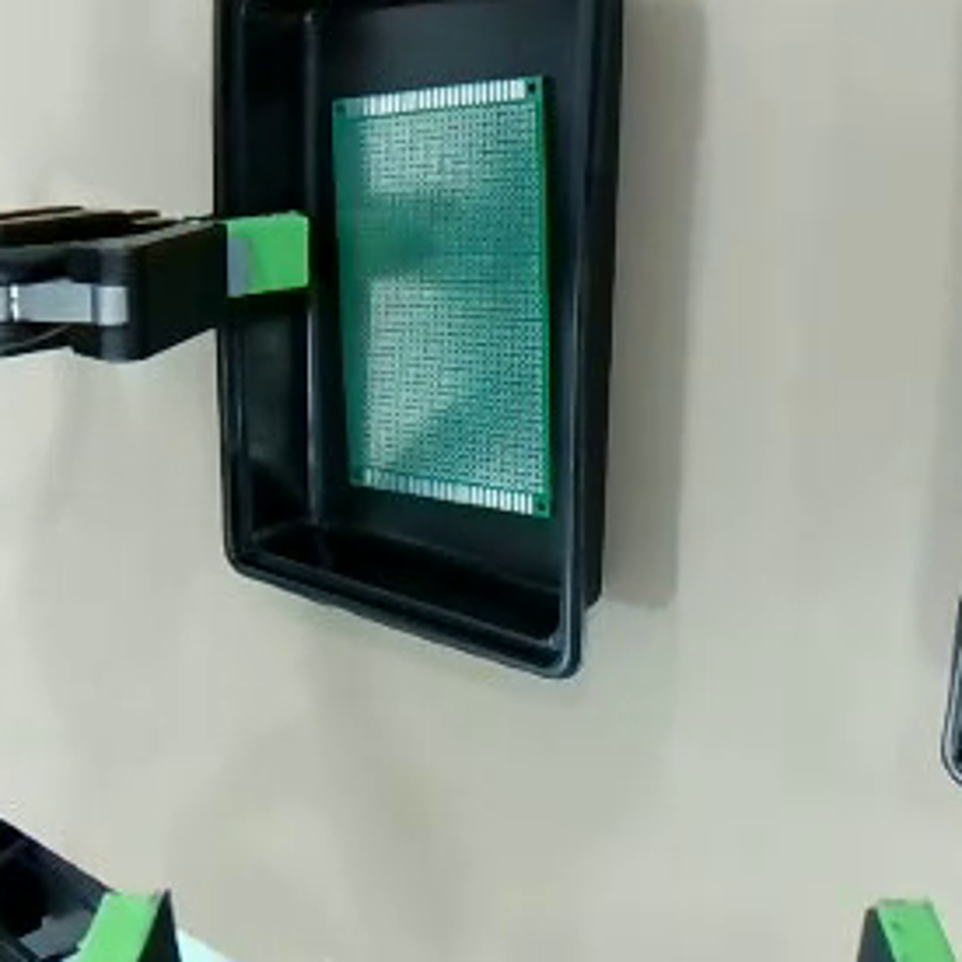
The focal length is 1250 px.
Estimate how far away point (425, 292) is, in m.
0.356
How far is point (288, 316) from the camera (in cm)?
37.9
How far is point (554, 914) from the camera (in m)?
0.384
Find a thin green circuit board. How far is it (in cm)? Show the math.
Position in the image: (442, 169)
Endpoints: (437, 87), (448, 500)
Apparent size = √((448 − 437)² + (500 − 87)²) = 413 px
True size ≈ 12.0 cm
Distance = focal length × true size ÷ apparent size = 1250 × 12.0 ÷ 413 = 36.3 cm
